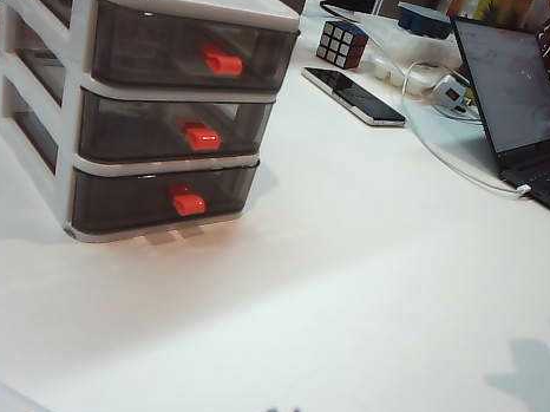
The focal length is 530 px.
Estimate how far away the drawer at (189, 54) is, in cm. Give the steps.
Real size ≈ 3.7 cm
Edge pixels: (184, 86), (196, 19)
Size in the image = √((196 - 184)² + (86 - 19)²) = 68 px
Depth = focal length × real size / size in the image = 530 × 3.7 / 68 = 28.8 cm
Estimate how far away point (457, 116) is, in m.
0.876
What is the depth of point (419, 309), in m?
0.397
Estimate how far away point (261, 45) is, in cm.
33.1
